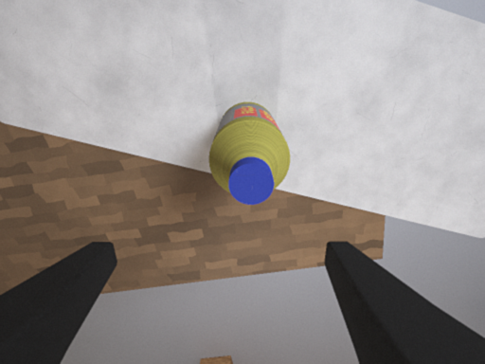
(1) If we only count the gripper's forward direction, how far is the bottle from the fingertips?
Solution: approx. 10.6 cm
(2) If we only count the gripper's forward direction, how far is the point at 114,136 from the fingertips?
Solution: approx. 23.3 cm
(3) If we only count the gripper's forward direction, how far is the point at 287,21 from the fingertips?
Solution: approx. 23.2 cm
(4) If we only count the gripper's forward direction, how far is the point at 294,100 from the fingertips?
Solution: approx. 23.4 cm
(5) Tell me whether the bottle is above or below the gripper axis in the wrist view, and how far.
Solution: 1.0 cm up
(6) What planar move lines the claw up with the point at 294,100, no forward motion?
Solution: 6.3 cm to the right, 3.0 cm up
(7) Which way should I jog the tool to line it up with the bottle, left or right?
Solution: right
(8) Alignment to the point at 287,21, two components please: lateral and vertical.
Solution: 5.0 cm to the right, 10.7 cm up
